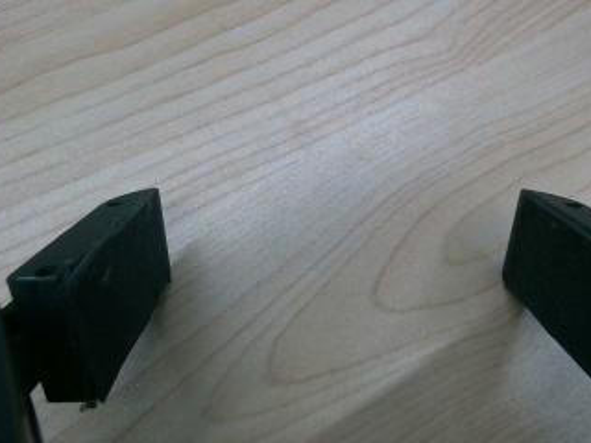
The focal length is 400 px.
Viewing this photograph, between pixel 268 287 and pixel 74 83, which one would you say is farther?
pixel 74 83

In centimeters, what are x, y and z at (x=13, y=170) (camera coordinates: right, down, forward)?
(-7.9, -1.4, 11.3)

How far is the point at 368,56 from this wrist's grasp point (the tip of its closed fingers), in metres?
0.063

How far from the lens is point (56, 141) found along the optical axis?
0.384 feet

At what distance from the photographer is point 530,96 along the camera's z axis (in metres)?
0.121

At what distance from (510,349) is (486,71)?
0.280ft

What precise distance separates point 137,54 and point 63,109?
0.095ft

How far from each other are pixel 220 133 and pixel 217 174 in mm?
14

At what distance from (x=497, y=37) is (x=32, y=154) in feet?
0.490

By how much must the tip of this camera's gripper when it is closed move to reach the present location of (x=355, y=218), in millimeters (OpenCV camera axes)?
(2, -7, -6)

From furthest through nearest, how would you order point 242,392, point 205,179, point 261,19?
point 261,19 > point 205,179 > point 242,392

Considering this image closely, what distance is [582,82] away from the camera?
0.402 feet

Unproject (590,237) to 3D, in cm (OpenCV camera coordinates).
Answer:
(5.1, 0.3, 6.7)

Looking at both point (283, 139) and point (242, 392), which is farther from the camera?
point (283, 139)

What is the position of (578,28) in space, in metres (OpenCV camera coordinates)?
(0.096, -0.065, 0.132)

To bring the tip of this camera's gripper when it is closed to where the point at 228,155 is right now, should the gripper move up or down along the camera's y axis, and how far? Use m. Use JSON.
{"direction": "up", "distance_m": 0.025}

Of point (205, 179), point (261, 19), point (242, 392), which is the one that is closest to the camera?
point (242, 392)

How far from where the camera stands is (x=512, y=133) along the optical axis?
0.379ft

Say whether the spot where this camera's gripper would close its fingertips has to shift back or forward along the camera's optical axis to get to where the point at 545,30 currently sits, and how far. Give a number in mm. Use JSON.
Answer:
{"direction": "forward", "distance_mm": 19}

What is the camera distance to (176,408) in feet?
0.291

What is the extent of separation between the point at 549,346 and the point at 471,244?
29mm

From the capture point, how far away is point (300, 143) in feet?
0.379

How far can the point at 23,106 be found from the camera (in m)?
0.122

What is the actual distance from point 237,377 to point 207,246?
0.033 m

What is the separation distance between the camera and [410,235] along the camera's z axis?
104 millimetres

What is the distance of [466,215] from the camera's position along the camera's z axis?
4.16 inches

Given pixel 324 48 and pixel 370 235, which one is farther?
pixel 324 48
